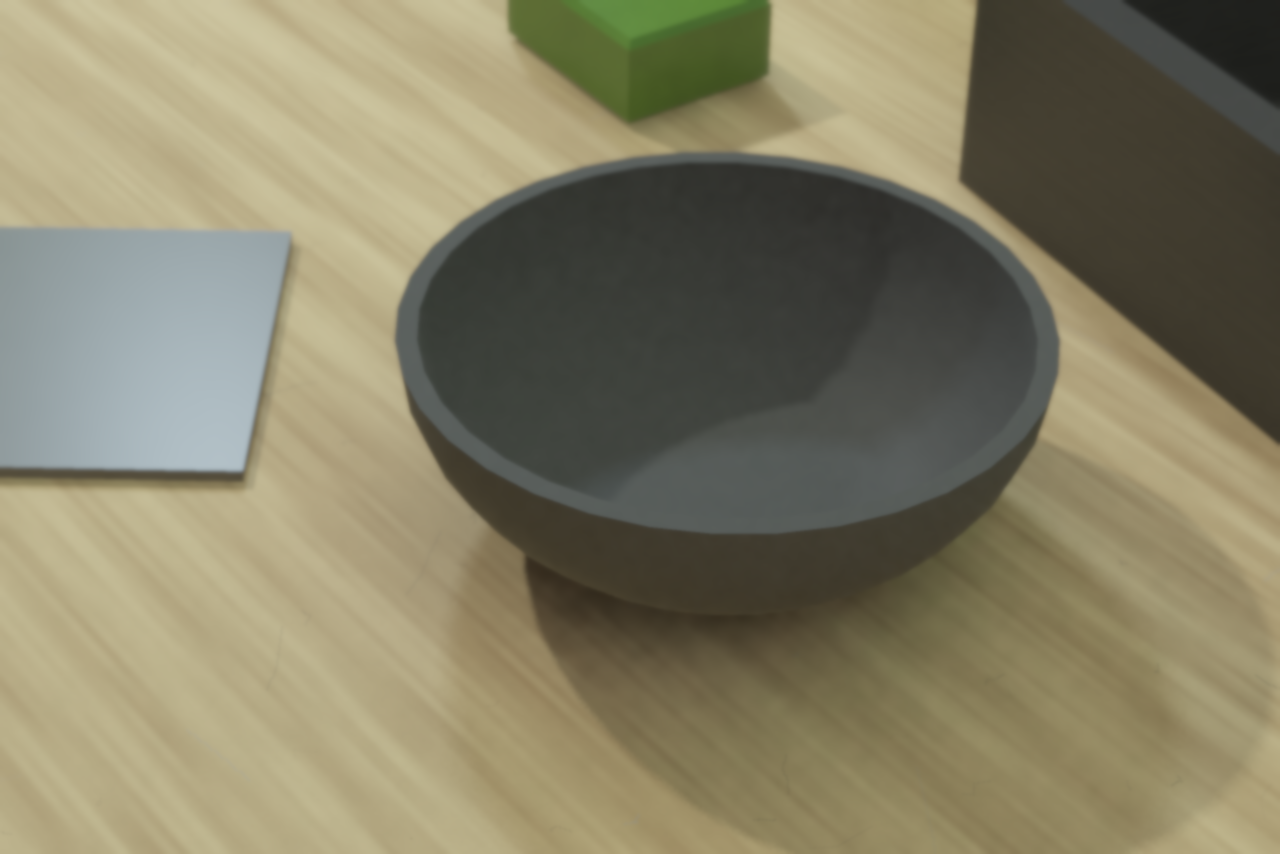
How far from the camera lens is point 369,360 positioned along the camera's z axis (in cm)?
40.3

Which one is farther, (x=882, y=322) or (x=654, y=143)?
(x=654, y=143)

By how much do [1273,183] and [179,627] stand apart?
16.2 centimetres

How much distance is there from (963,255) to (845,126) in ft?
0.285

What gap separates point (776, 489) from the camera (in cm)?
37.3

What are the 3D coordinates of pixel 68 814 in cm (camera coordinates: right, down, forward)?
(-7.0, 4.7, 32.7)

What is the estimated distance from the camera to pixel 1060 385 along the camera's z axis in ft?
1.314

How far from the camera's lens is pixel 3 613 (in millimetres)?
356

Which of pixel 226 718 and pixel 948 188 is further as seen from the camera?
pixel 948 188

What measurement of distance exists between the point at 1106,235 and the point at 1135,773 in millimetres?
107

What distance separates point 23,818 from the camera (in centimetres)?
32.6

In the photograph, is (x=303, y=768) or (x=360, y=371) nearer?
(x=303, y=768)

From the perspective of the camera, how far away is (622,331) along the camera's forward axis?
39.3cm

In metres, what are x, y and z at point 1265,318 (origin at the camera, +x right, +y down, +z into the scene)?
(0.089, -0.016, 0.383)

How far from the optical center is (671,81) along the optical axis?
45.8cm

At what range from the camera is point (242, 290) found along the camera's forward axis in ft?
1.357

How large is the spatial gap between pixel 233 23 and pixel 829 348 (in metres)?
0.151
